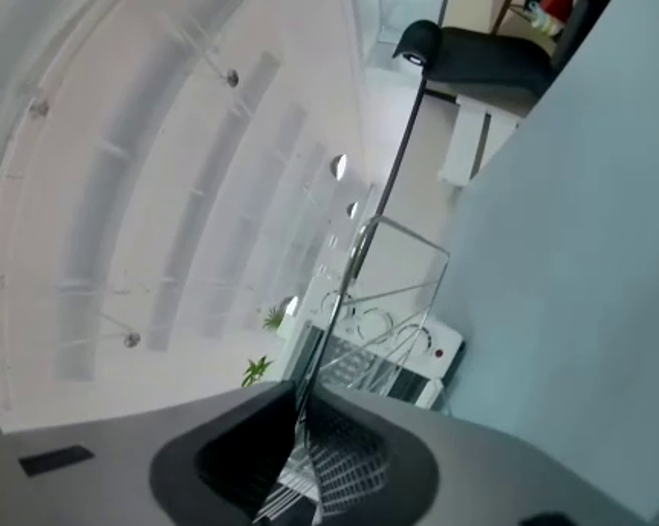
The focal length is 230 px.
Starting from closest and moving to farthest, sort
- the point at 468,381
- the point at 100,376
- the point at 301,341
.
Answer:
the point at 468,381 → the point at 301,341 → the point at 100,376

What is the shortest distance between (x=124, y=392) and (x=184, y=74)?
4230 millimetres

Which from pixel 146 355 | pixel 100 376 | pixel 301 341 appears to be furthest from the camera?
pixel 146 355

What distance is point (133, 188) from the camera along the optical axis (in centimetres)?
201.9

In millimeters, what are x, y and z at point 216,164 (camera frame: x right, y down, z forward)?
(-1670, -1505, 3083)

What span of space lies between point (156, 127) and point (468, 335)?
3.166 meters

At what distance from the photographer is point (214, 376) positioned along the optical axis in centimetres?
364.6

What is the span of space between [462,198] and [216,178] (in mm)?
3482

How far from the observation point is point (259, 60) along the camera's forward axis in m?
2.779

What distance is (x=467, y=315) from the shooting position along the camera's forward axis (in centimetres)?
38.3

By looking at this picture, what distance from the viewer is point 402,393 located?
0.383 m

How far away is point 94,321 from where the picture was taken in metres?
1.854

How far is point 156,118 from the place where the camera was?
6.318ft

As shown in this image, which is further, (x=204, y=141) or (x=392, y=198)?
(x=204, y=141)

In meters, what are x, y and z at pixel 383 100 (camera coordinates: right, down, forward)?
(1.028, -2.986, 3.760)

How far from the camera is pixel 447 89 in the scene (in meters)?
0.819

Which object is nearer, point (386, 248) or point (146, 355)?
point (386, 248)

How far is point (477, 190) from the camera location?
22.73 inches

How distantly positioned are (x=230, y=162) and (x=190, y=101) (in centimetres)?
115.5

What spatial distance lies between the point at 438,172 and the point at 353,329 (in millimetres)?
758

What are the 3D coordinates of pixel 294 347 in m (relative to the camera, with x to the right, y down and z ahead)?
(-0.057, 0.140, 0.362)

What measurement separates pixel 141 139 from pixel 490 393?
314.1cm

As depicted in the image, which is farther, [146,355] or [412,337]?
[146,355]
